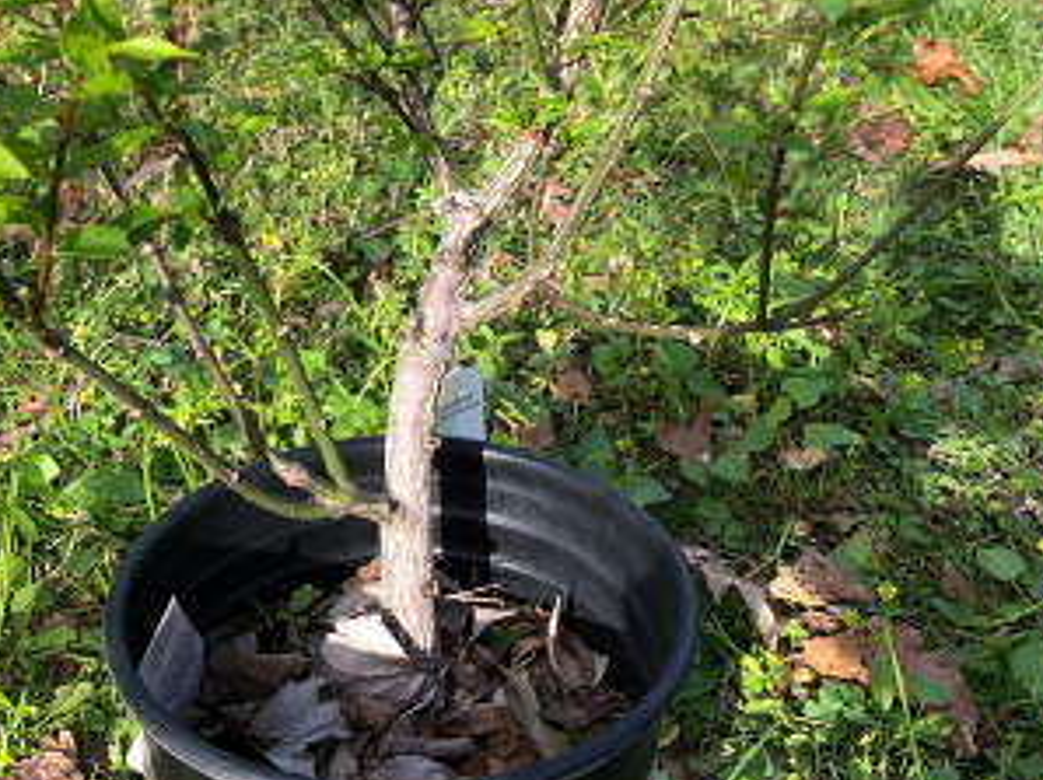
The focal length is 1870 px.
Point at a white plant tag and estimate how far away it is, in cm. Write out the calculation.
Pixel: (173, 659)
Opposite edges: (173, 596), (173, 715)
Apparent size = 715 - 596 = 119 px
Real size ≈ 6.3 cm
Depth = focal length * real size / apparent size = 1870 * 6.3 / 119 = 99.0 cm
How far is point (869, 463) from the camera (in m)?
1.444
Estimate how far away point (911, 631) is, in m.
1.269
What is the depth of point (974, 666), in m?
1.239
